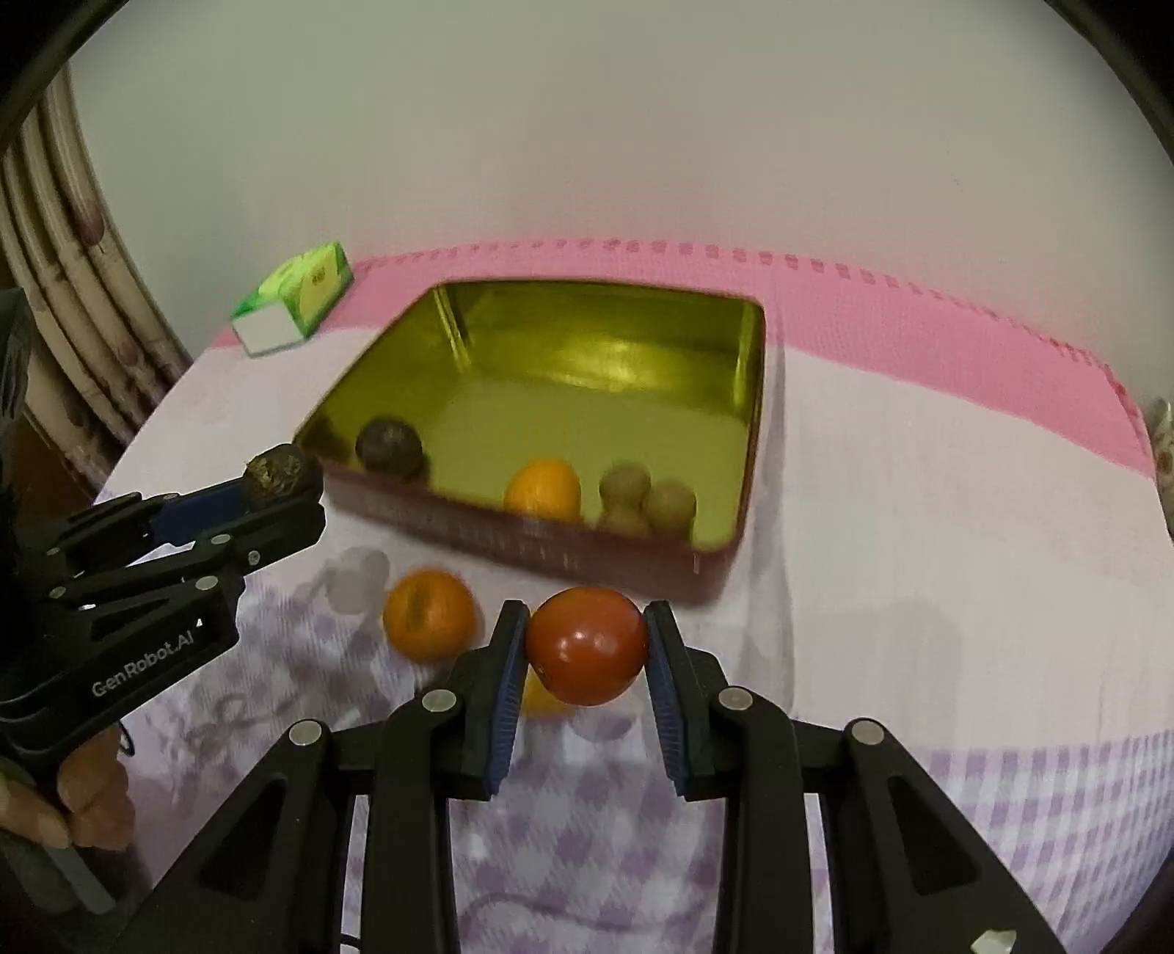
<question>If you ran np.fliplr on the photo, which side would the dark wrinkled fruit near [389, 445] appear on, right or left?</question>
<answer>right</answer>
<question>Would a stick that only spans the distance from the camera to the red tomato near [585, 637] be long enough to touch the dark wrinkled fruit near [389, 445] from the camera?</question>
<answer>no</answer>
<question>Which of the dark wrinkled fruit near [389, 445] or the red tomato near [585, 637] could a straight wire from the camera reach using the shorter length?</question>
<answer>the red tomato</answer>
<question>To push the dark wrinkled fruit near [389, 445] toward the red tomato near [585, 637], should I put my hand on the left or right side of the dark wrinkled fruit near [389, 445], as seen from the camera?</question>
<answer>left</answer>
